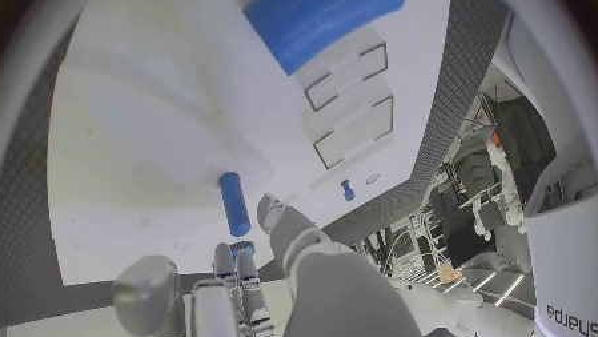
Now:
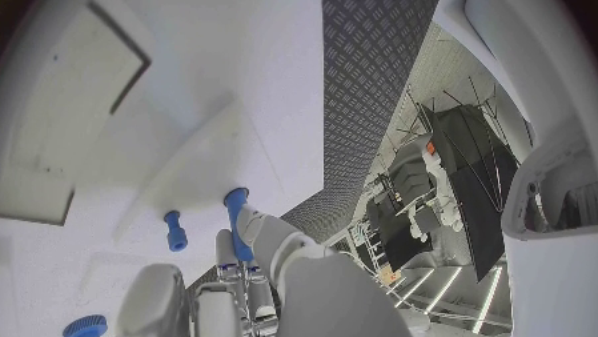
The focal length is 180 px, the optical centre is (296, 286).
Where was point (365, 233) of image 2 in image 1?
[426, 224]
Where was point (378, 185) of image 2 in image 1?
[443, 174]
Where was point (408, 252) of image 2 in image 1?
[470, 250]
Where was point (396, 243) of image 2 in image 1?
[458, 238]
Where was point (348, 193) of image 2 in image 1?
[424, 177]
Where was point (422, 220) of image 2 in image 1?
[487, 216]
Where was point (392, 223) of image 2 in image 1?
[455, 216]
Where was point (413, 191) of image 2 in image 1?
[478, 183]
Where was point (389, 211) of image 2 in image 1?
[453, 202]
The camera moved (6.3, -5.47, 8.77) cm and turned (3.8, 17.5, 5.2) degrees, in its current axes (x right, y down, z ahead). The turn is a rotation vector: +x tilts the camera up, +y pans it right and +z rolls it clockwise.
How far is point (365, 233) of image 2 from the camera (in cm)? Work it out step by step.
In image 1: (426, 224)
Lens distortion: too large to triangulate
Estimated depth: about 300.2 cm
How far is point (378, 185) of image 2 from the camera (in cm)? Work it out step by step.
In image 1: (443, 174)
Lens distortion: too large to triangulate
Estimated depth: about 181.8 cm
